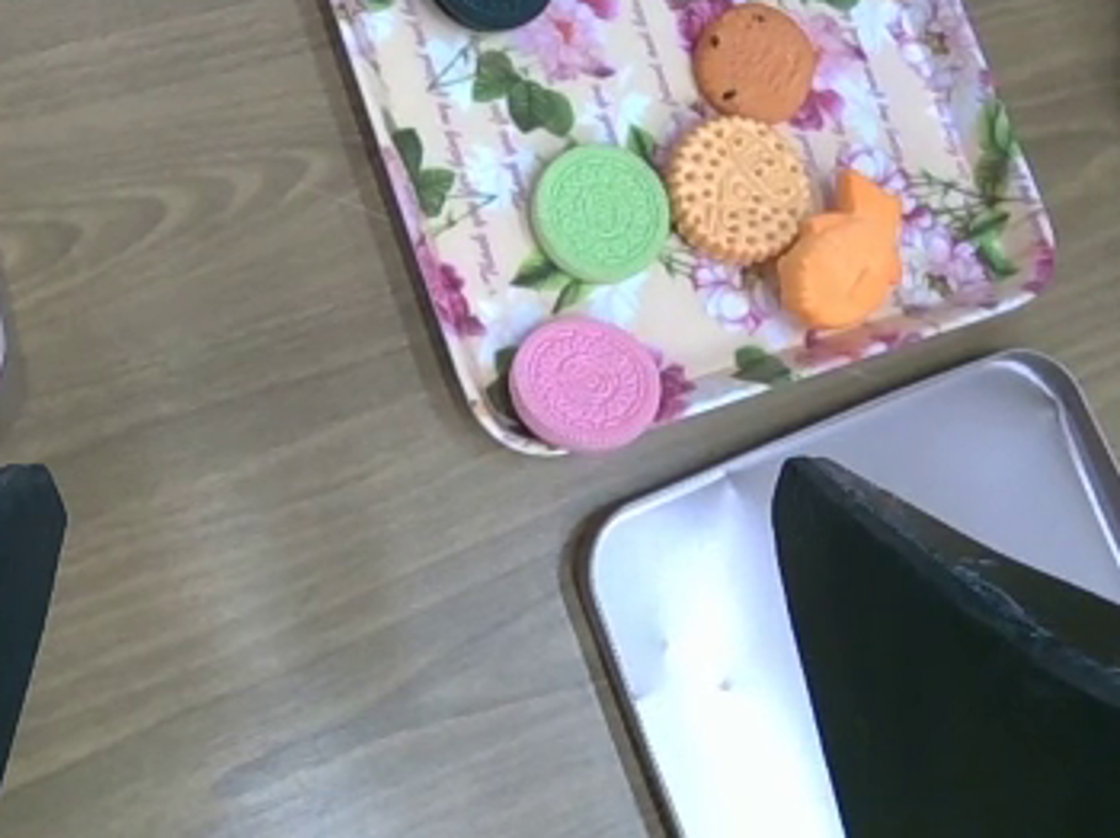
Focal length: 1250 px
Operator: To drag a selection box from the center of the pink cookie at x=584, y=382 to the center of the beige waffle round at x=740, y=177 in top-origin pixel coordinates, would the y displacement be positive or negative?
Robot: negative
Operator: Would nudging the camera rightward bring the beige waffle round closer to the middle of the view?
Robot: yes
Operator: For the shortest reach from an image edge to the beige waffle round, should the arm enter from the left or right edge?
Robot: right
